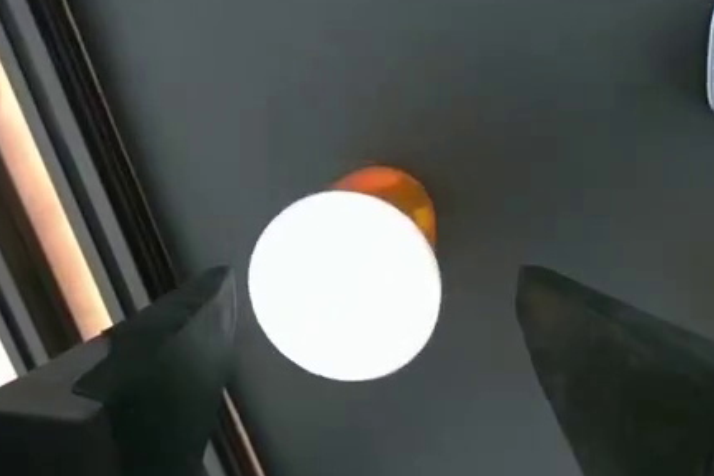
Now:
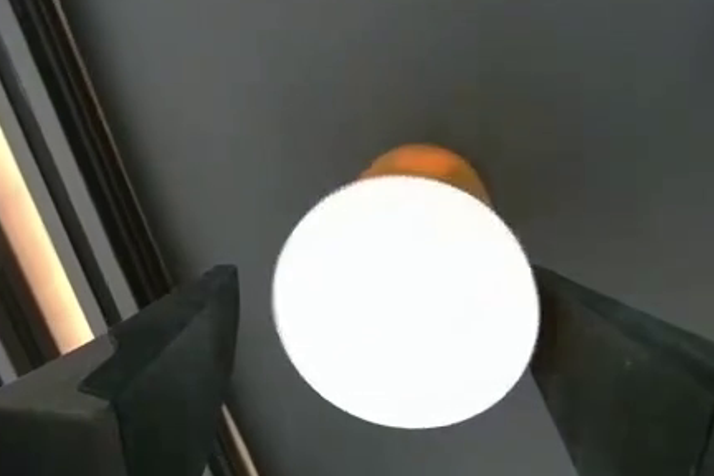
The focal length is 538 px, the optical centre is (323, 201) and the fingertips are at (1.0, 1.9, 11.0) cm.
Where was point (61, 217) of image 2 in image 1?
[89, 228]
